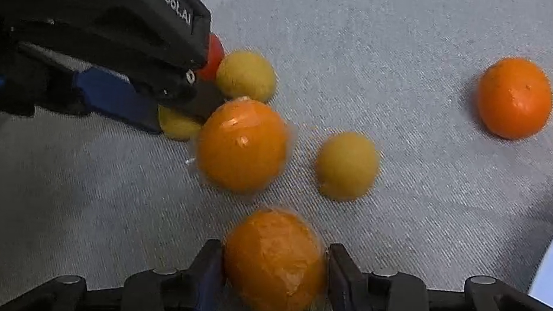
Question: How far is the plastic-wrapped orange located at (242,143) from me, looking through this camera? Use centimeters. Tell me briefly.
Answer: Roughly 17.8 cm from the viewpoint.

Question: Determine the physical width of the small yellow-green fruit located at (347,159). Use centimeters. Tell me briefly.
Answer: Looks like 2.8 cm.

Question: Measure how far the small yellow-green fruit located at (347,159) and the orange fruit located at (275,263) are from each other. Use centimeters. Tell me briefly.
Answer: About 6.7 cm, straight-line.

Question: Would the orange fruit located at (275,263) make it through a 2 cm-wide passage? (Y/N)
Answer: N

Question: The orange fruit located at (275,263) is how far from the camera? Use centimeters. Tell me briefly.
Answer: Roughly 12.9 cm from the viewpoint.

